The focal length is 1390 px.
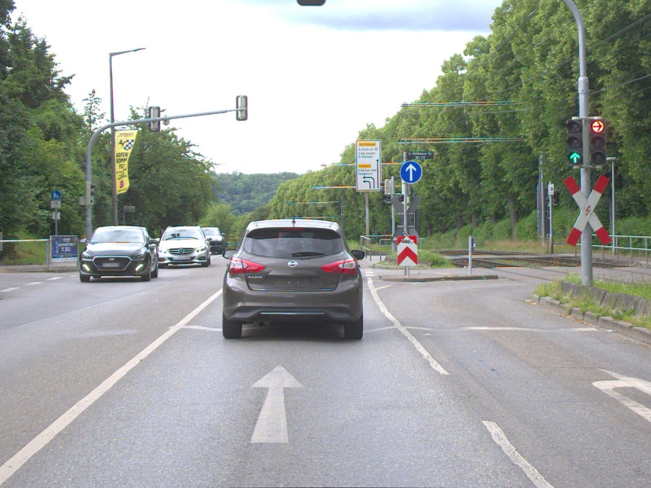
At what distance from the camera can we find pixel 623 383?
13.0m

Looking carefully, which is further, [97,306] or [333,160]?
[333,160]

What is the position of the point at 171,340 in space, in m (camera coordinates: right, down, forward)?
(-1.92, 1.20, 17.36)

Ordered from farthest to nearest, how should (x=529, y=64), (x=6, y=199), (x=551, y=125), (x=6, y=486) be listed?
(x=529, y=64) > (x=551, y=125) > (x=6, y=199) > (x=6, y=486)

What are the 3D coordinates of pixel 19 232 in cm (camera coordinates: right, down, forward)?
(-1116, -43, 5089)

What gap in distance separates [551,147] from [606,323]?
1932 inches

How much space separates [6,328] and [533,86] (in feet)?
194

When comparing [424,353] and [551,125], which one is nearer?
[424,353]

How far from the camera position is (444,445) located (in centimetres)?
952

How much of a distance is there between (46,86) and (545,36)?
2619 cm

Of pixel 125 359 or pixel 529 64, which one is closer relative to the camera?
pixel 125 359

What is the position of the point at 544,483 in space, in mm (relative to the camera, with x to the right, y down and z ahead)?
(1250, 1361, 7971)

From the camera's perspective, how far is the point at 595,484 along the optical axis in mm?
8035

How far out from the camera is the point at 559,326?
2008 centimetres

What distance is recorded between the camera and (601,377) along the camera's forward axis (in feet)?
44.4

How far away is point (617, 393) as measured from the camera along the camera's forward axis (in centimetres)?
1237

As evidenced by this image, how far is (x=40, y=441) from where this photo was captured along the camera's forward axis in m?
9.51

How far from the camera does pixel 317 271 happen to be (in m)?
16.6

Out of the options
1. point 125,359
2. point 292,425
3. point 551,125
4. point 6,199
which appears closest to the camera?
point 292,425

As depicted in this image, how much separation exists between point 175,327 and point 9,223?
31.4 metres

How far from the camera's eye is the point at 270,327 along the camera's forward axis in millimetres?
16667

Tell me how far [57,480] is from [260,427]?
7.98ft

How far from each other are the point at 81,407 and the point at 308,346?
18.6 feet
